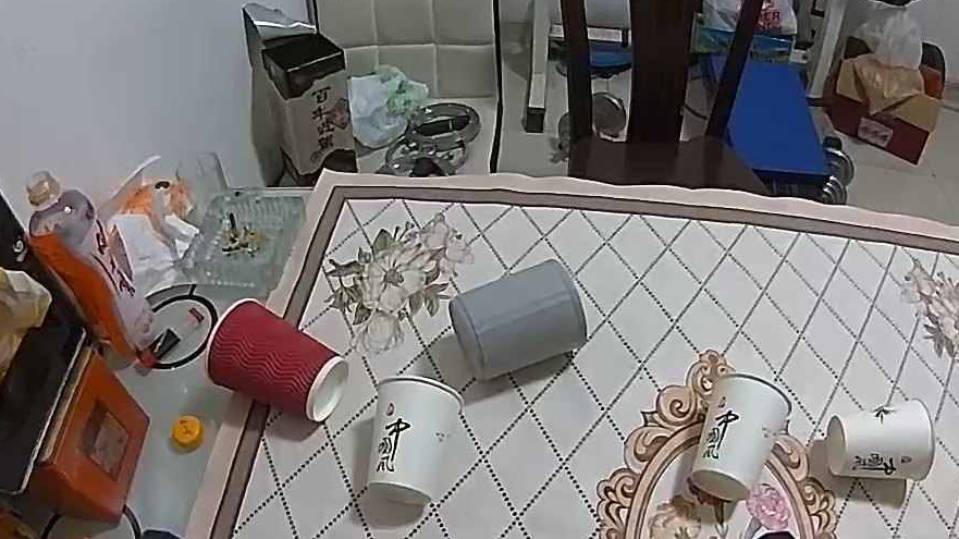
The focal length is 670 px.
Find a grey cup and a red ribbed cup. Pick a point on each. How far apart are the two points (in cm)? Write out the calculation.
Grey cup: at (514, 321), depth ≈ 56.4 cm
Red ribbed cup: at (260, 355), depth ≈ 56.0 cm
Offset across the image ≈ 21.9 cm
Depth offset = 56.4 − 56.0 = 0.4 cm
Total distance = √(offset across the image² + depth offset²) = √(21.9² + 0.4²) = 21.9 cm
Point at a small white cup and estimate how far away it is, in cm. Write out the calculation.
Position in the image: (417, 409)
Edge pixels: (405, 501), (422, 378)
Apparent size = √((422 − 405)² + (501 − 378)²) = 124 px
Physical size ≈ 9.8 cm
Distance = focal length × physical size ÷ apparent size = 670 × 9.8 ÷ 124 = 53.0 cm
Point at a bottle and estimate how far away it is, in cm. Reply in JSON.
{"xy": [66, 233], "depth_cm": 52.4}
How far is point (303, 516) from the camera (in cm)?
54.3
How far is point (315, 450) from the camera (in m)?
0.581
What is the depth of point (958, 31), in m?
1.920
